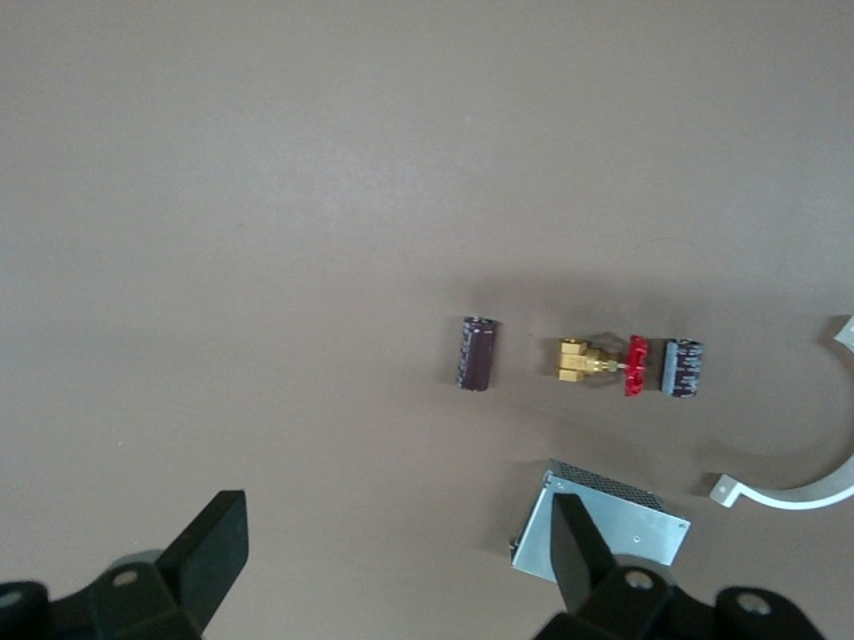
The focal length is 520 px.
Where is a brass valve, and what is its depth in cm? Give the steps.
Position in the image: (579, 360)
Endpoints: (559, 360), (618, 360)
Apparent size = 618 − 559 = 59 px
Real size ≈ 4.9 cm
Depth = focal length × real size ÷ apparent size = 520 × 4.9 ÷ 59 = 43.2 cm
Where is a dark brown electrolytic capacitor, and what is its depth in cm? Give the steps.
Position in the image: (478, 330)
Endpoints: (470, 389), (481, 318)
Apparent size = √((481 − 470)² + (389 − 318)²) = 72 px
Real size ≈ 6.4 cm
Depth = focal length × real size ÷ apparent size = 520 × 6.4 ÷ 72 = 46.2 cm
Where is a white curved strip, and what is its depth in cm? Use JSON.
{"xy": [834, 487], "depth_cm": 45.3}
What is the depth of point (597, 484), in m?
0.467
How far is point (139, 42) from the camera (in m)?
0.456
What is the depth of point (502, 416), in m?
0.487
